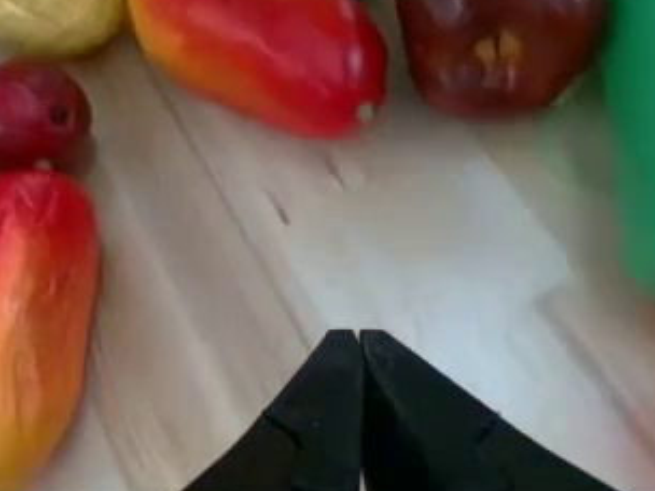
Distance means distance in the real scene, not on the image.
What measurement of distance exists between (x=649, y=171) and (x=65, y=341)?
7.64 inches

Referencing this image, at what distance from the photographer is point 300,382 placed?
85 millimetres

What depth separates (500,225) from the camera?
0.27 meters

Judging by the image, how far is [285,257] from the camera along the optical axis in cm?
26.6

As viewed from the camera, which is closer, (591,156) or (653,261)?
(653,261)

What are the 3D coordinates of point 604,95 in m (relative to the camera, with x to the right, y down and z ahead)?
(0.110, -0.060, 0.284)

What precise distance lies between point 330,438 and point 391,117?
231 millimetres

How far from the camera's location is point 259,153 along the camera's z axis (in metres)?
0.28

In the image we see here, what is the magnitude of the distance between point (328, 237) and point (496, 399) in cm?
8.3

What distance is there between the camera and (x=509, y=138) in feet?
0.92

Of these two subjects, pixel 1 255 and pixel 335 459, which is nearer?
pixel 335 459

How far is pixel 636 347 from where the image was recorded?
0.25 m

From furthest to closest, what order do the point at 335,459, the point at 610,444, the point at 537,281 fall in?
the point at 537,281
the point at 610,444
the point at 335,459

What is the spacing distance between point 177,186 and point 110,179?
28 mm

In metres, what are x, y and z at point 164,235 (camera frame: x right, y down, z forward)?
(-0.064, -0.004, 0.271)

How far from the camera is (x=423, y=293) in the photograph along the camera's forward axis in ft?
0.85

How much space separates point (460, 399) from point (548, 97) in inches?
7.73

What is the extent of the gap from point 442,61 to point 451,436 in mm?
197

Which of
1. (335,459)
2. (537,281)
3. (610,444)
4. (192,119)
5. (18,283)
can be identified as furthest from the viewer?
(192,119)

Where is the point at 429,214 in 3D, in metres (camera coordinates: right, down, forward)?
(0.039, -0.012, 0.270)

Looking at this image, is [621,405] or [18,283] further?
[621,405]

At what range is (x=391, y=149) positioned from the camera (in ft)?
0.93

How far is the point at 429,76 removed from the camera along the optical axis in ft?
0.83
